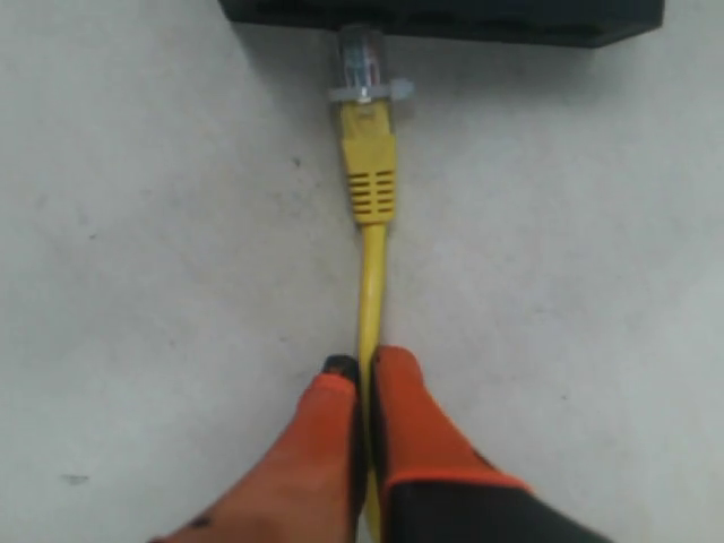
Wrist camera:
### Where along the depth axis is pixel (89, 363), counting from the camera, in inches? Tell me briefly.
In this image, the depth of pixel (89, 363) is roughly 5 in.

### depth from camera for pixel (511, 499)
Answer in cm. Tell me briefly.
From where the picture was taken, pixel (511, 499) is about 7 cm away.

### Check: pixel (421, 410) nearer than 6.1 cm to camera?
No.

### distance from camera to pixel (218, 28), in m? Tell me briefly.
The camera sees pixel (218, 28) at a depth of 0.12 m.

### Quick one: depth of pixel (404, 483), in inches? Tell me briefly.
Pixel (404, 483) is at a depth of 3 in.

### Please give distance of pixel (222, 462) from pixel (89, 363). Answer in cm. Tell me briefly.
Pixel (222, 462) and pixel (89, 363) sit about 4 cm from each other.

